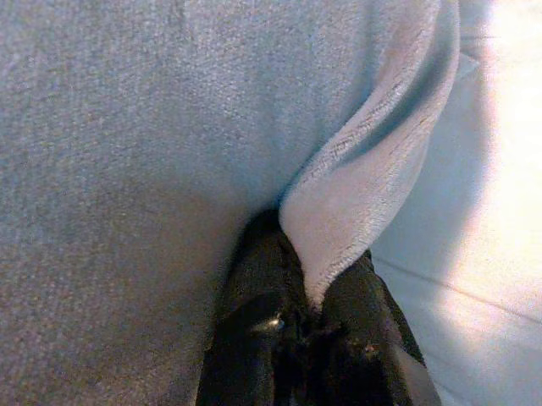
At what distance from the camera does the point at column 129, row 276 appear? (Unit: centimetres) Format: JSON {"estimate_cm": 6.0}
How far from the camera would you say the point at column 354, row 349 is? (Unit: centimetres) Format: JSON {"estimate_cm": 5.6}
What's the z-distance of the point at column 121, row 96 from the camera? (Unit: centimetres) Format: JSON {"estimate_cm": 5.5}
Find the distance between the point at column 222, row 121 and the camera. (Unit: centimetres) Format: JSON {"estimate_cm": 6.3}
Could you estimate how far the point at column 177, row 307 is from the camera? (Unit: centimetres) Format: JSON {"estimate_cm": 6.8}
Find the depth of the point at column 187, row 294. (Unit: centimetres) Format: JSON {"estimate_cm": 7.0}
